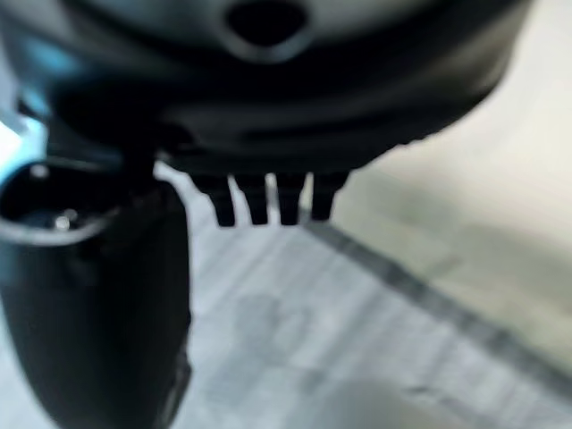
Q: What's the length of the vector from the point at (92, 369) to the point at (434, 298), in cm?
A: 61.2
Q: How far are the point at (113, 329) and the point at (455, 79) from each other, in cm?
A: 8.8
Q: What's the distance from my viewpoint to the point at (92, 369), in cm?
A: 6.4
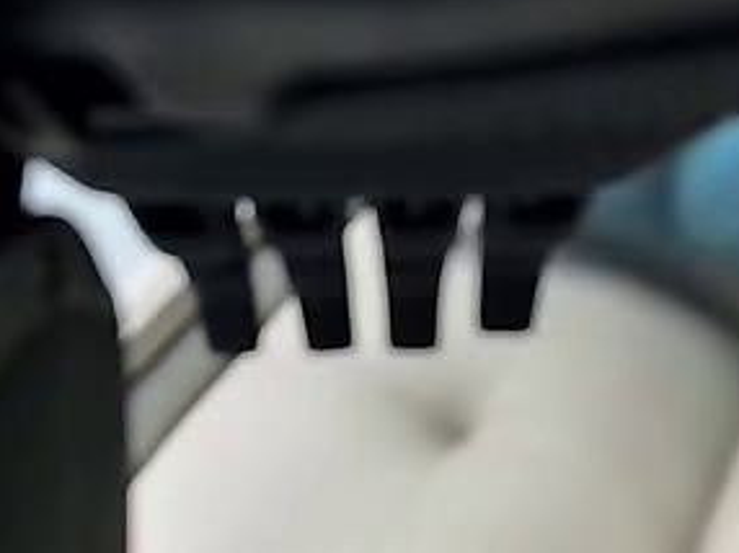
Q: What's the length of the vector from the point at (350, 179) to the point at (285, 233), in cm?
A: 3.0
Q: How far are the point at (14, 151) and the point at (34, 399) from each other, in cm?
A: 2.1
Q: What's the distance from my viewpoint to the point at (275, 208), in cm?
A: 9.4
